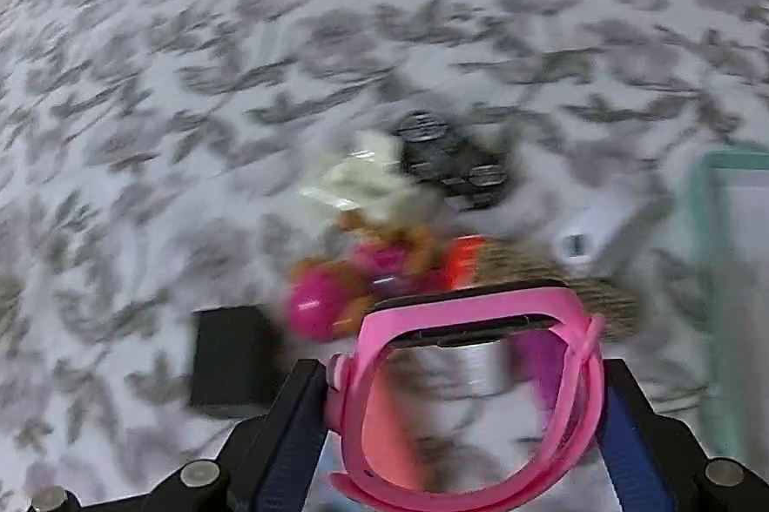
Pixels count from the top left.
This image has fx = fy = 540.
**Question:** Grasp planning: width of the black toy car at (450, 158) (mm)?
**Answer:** About 38 mm.

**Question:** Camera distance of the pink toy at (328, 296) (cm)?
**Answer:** About 23.5 cm.

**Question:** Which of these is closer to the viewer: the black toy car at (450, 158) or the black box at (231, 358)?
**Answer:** The black box.

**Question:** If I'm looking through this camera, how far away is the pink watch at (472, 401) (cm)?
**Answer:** About 24.5 cm.

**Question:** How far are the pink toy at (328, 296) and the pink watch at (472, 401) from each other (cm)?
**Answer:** About 8.4 cm.

